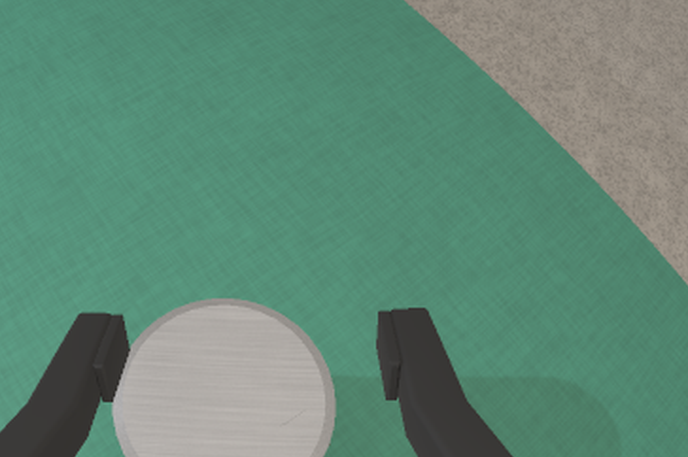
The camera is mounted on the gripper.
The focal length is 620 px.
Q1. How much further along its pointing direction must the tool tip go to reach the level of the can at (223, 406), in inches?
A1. 1.7 in.

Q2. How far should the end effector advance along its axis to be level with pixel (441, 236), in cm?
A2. 21.2 cm.

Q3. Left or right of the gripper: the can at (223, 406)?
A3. Left.

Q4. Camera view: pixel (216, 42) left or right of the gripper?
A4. Left.

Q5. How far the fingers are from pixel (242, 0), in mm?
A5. 358 mm.

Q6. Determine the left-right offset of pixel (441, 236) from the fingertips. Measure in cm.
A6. Right: 9.6 cm.

